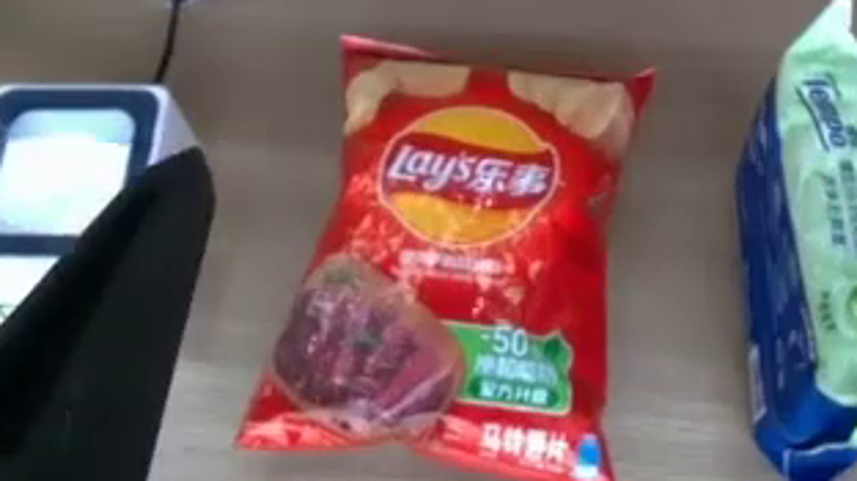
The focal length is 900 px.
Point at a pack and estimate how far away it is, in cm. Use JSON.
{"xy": [839, 248], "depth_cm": 36.0}
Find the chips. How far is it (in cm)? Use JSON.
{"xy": [451, 262], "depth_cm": 40.2}
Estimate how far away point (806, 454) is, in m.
0.39
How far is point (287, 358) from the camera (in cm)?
40.3
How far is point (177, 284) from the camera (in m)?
0.11
